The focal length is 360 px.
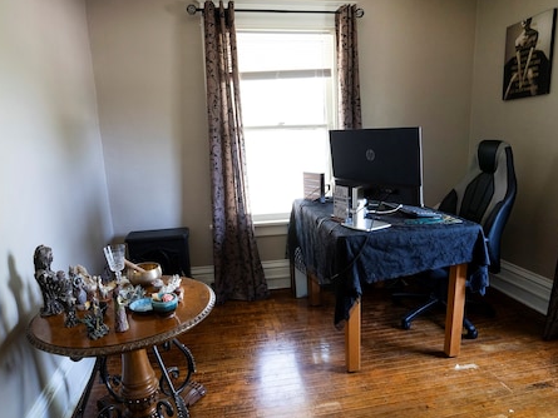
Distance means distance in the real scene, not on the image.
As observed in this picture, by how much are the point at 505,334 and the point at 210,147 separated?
98.5 inches

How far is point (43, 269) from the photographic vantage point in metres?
1.44

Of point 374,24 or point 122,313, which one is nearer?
point 122,313

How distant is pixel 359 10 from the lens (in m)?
2.97

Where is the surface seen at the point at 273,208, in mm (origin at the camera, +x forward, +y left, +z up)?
(3195, 42, -1)

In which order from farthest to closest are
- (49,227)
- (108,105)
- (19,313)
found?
(108,105) > (49,227) > (19,313)

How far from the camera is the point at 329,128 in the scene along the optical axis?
3121 mm

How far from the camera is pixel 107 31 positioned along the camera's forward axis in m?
2.75

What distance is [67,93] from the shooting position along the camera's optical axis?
2.25 metres

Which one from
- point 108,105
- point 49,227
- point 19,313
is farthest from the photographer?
point 108,105

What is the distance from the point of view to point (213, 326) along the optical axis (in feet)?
8.57

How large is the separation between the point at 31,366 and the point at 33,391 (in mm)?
105

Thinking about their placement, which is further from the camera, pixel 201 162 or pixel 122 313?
pixel 201 162

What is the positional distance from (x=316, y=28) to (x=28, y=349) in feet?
9.41

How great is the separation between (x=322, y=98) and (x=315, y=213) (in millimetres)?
1244

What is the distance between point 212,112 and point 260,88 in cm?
48

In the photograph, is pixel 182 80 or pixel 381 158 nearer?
pixel 381 158

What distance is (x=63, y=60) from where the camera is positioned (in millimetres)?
2226

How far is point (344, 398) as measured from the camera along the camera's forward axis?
1788mm

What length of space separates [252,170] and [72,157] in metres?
1.36

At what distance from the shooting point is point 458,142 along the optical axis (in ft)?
10.9

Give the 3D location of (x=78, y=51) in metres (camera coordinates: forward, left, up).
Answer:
(2.49, 1.33, 1.04)

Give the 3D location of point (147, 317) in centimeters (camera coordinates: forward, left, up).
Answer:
(140, 52, -43)
